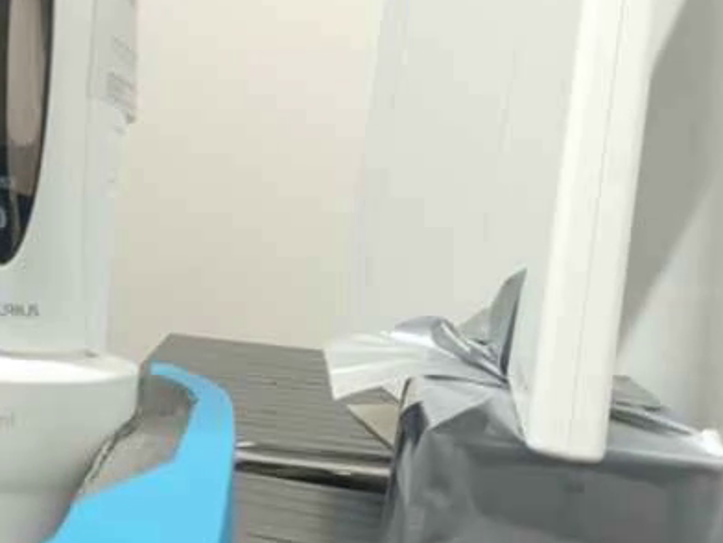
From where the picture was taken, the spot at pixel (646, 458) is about 23.2cm away.
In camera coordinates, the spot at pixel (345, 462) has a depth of 49.5cm.
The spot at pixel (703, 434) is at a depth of 24.6cm.
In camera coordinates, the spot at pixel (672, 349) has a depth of 30.9cm.
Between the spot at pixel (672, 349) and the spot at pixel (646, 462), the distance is 8.9cm.
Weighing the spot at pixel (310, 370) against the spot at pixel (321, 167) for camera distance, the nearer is the spot at pixel (310, 370).
